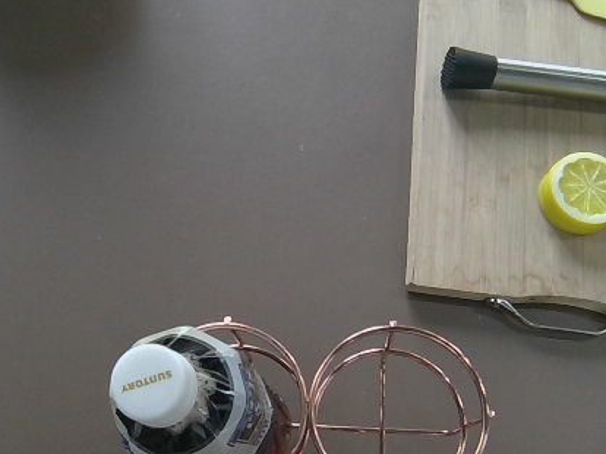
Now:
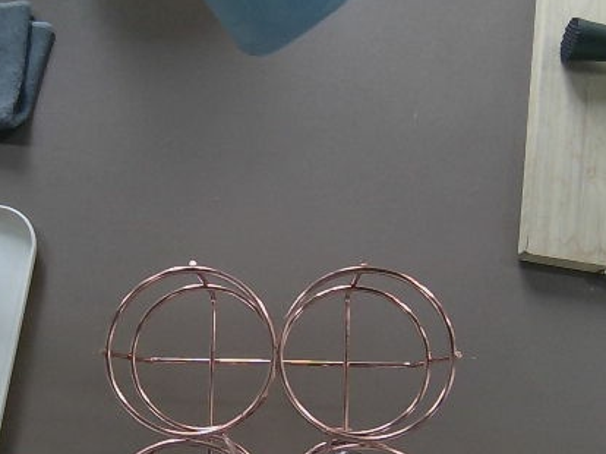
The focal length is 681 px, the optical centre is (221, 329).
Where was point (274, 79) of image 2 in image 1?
[156, 114]
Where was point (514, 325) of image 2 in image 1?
[406, 358]
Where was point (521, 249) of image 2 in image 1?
[408, 280]
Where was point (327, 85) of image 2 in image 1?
[210, 119]
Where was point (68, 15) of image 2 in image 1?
out of view
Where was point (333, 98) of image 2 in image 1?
[216, 132]
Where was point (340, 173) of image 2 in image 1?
[226, 208]
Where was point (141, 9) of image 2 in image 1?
[15, 43]
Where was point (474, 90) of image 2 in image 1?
[358, 120]
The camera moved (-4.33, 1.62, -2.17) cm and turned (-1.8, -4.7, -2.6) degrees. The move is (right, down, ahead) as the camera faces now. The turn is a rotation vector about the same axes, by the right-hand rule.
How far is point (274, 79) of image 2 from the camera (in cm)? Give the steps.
Match in image 1: (156, 114)
Lens distortion: small
With the camera's turn undone = (156, 114) rotated by (1.8, 4.7, 2.6) degrees = (222, 90)
Disparity in x = 222 - 274 = -52 px
Pixels from centre = 222 - 221 = 1 px
Depth = (focal length × move right - pixels from centre × move ahead) / disparity = (681 × (-4.33) - 1 × (-2.17)) / (-52) = (-2948.73 - (-2.17)) / (-52) = -2946.56 / (-52) = 56.7 cm
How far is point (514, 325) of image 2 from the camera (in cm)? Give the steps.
Match in image 1: (406, 358)
Lens distortion: small
With the camera's turn undone = (406, 358) rotated by (1.8, 4.7, 2.6) degrees = (466, 347)
Disparity in x = 466 - 514 = -48 px
Pixels from centre = 466 - 221 = 245 px
Depth = (focal length × move right - pixels from centre × move ahead) / disparity = (681 × (-4.33) - 245 × (-2.17)) / (-48) = (-2948.73 - (-531.65)) / (-48) = -2417.08 / (-48) = 50.4 cm
